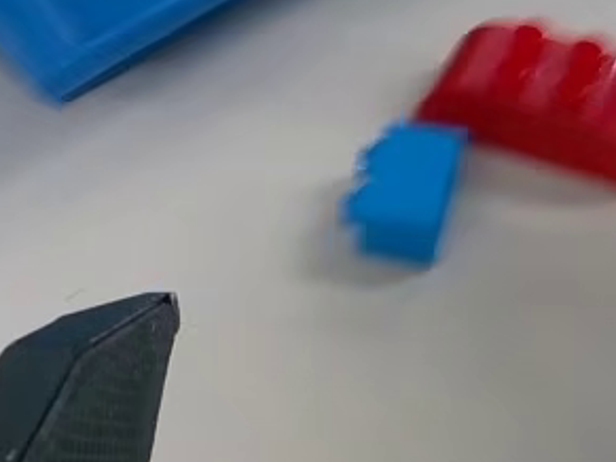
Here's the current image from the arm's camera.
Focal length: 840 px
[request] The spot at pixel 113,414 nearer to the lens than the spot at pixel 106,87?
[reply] yes
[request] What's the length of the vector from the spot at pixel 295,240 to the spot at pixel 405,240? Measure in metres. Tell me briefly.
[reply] It comes to 0.03m.
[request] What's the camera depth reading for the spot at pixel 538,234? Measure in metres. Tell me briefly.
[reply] Its depth is about 0.20m.
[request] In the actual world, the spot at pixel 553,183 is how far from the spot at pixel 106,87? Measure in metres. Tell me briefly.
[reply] It comes to 0.13m.
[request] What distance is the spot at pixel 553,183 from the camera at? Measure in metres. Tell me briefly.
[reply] Looks like 0.21m.
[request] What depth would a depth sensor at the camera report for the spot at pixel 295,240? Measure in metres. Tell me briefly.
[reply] Depth: 0.21m.
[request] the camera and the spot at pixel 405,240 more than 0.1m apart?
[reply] yes
